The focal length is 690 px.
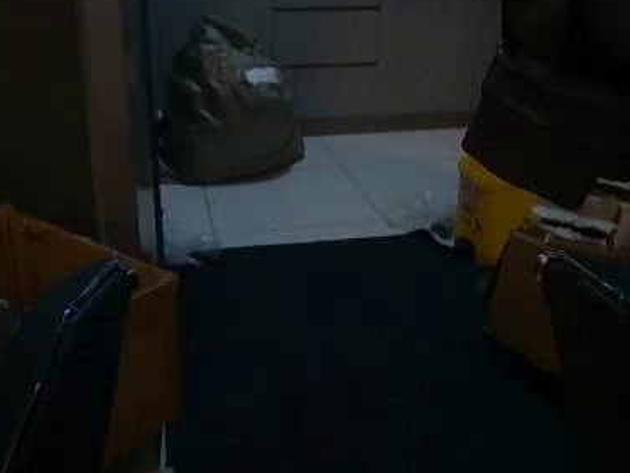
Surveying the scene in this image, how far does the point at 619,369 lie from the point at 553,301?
1.16 inches

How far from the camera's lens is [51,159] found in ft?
2.902

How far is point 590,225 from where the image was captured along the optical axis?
130.0cm

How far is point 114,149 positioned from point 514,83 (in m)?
0.777

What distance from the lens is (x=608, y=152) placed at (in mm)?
188

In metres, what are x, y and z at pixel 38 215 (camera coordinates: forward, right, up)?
(0.906, -0.370, 0.029)

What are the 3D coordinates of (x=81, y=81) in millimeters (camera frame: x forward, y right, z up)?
(858, -298, 198)

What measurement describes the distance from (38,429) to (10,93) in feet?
2.887

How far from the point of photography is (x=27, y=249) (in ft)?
2.783

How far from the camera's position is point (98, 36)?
0.843 meters

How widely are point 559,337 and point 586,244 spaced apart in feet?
4.083

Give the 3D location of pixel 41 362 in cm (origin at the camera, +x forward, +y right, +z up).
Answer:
(7.6, -3.0, -1.4)

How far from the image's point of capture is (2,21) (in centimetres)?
81.9

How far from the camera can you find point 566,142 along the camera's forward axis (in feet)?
0.619

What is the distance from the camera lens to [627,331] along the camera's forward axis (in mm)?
87

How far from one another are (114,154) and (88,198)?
0.070 meters

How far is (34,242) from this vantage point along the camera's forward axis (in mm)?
841

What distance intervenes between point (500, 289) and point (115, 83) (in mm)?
855
